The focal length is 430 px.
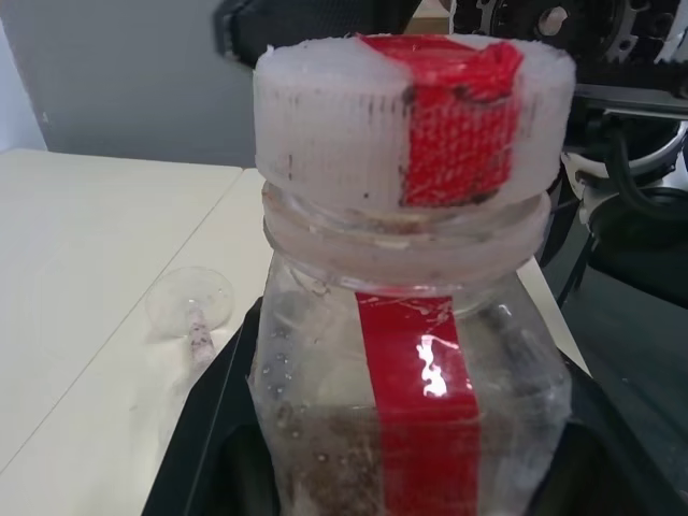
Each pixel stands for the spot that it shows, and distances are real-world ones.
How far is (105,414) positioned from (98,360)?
54mm

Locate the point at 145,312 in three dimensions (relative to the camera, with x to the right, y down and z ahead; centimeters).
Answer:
(-17.2, 4.6, 36.8)

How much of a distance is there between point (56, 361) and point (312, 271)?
34.5 centimetres

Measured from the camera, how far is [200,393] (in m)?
0.07

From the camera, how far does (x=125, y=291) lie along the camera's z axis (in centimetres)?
38.8

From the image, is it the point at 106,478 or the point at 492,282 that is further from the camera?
the point at 106,478

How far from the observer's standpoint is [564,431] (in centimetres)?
6.1

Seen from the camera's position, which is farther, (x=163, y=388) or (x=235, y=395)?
(x=163, y=388)

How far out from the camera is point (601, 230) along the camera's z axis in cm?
28.2

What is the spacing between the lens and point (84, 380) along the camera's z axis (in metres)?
0.31

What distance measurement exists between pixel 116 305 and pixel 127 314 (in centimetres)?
1.8

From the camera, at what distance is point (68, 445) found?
0.877ft

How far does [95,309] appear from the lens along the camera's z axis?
369 millimetres

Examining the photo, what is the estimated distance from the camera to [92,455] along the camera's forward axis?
263 mm

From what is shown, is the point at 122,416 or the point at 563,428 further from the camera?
the point at 122,416

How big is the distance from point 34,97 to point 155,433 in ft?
2.27

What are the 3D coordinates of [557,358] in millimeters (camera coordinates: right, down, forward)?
(34, 16, 66)

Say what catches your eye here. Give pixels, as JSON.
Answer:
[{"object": "wine glass", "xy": [198, 303]}]
